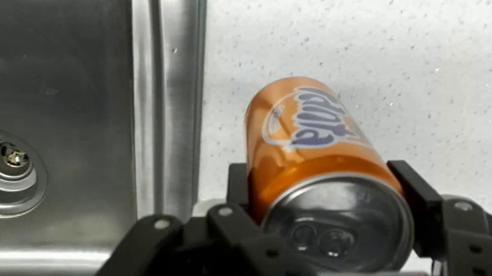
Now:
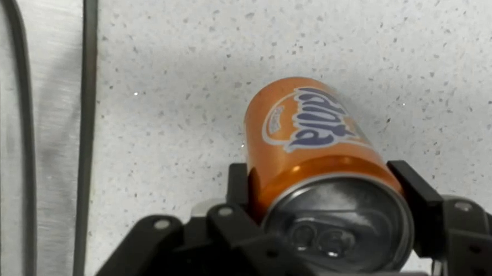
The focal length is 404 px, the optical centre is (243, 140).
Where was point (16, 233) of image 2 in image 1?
[148, 107]
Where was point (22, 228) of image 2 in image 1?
[152, 102]
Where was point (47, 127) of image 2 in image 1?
[171, 8]
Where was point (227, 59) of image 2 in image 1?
out of view
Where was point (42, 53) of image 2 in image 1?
out of view
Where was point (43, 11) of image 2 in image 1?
out of view
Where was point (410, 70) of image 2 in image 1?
out of view
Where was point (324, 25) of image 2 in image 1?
out of view
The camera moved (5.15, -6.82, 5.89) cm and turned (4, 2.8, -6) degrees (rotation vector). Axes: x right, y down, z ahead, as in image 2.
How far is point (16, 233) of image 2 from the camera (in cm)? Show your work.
Same point in image 1: (148, 107)
Lens distortion: small
Without the rotation = (148, 107) rotated by (-4, -2.8, 6) degrees = (130, 124)
Shift in x = 130 - 16 = 114 px
Pixels from centre = 130 - 243 = -113 px
Depth = (focal length * move right - pixels from centre * move ahead) / shift = (404 * 5.15 - (-113) * 5.89) / 114 = (2080.6 - (-665.57)) / 114 = 2746.17 / 114 = 24.1 cm
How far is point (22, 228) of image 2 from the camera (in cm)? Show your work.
Same point in image 1: (152, 102)
Lens distortion: small
Without the rotation = (152, 102) rotated by (-4, -2.8, 6) degrees = (135, 120)
Shift in x = 135 - 22 = 113 px
Pixels from centre = 135 - 243 = -108 px
Depth = (focal length * move right - pixels from centre * move ahead) / shift = (404 * 5.15 - (-108) * 5.89) / 113 = (2080.6 - (-636.12)) / 113 = 2716.72 / 113 = 24.0 cm
